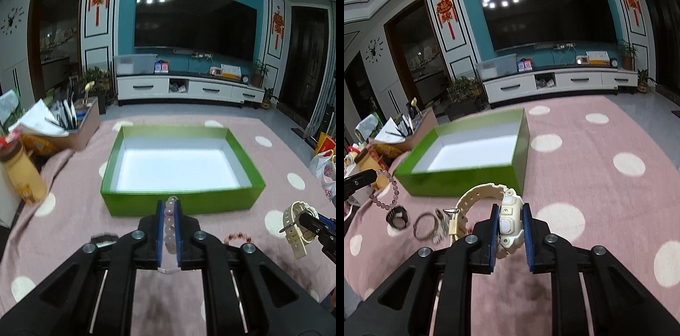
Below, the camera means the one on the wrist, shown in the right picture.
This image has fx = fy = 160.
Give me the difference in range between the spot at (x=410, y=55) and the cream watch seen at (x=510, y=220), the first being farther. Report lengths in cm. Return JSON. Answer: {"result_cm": 257}
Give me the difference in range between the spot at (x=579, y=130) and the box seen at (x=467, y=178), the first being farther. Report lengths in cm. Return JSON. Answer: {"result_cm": 12}
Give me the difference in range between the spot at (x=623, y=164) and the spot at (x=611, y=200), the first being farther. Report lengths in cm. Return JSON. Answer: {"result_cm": 4}
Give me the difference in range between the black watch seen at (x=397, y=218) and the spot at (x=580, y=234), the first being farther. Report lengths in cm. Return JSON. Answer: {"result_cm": 6}
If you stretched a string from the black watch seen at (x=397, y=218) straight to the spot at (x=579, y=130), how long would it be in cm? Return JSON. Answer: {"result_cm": 46}
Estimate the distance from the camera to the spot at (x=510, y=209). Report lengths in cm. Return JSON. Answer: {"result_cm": 11}
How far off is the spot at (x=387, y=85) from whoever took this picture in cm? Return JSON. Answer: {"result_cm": 185}
